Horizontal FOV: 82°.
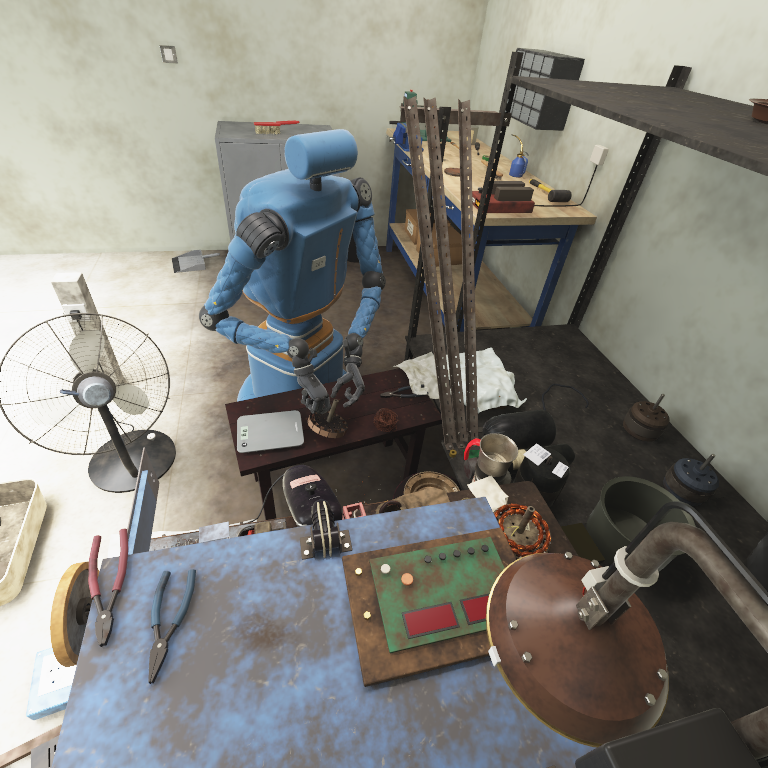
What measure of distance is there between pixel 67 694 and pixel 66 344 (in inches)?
73.68

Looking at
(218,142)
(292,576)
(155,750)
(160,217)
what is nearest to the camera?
(155,750)

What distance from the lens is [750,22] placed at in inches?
54.58

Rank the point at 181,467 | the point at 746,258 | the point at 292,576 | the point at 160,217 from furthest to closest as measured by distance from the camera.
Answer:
1. the point at 160,217
2. the point at 181,467
3. the point at 746,258
4. the point at 292,576

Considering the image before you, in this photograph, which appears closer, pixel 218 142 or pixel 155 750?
pixel 155 750

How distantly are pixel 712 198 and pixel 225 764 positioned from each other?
204.2cm

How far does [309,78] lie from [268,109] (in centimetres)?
33.6

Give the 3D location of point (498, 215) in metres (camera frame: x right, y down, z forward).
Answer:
(0.518, -0.762, 2.004)

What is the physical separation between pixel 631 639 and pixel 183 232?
3.68m

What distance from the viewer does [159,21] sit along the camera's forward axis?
8.439ft

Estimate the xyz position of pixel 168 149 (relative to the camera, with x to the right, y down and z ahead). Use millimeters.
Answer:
(-1454, -1582, 2992)

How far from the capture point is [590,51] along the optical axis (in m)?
2.05

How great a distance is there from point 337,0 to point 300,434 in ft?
9.05

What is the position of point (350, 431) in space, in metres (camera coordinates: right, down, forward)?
(-0.120, 0.170, 1.587)

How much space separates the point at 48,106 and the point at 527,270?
10.140 ft

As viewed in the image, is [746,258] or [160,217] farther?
[160,217]

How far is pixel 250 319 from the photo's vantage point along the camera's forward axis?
9.220 ft

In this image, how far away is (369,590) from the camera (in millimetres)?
814

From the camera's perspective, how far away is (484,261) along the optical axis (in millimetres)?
3247

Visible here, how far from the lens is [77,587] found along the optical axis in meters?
0.85

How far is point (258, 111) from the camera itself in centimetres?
296.9

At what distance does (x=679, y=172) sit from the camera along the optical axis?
65.71 inches

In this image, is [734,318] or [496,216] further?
[496,216]
